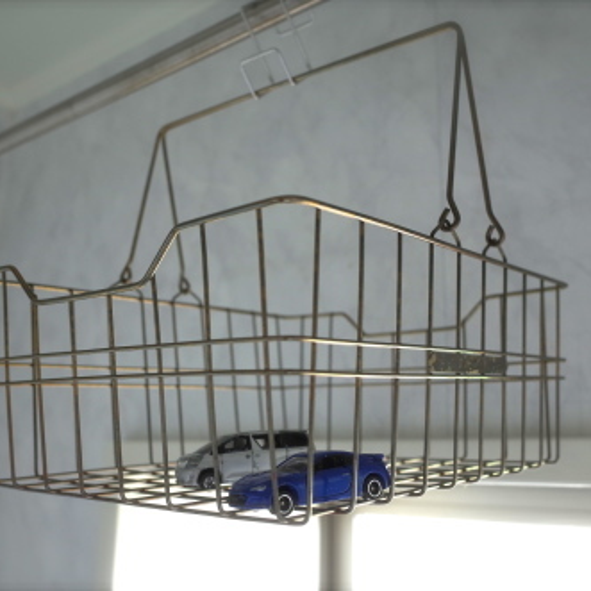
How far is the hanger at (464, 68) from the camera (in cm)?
39.1
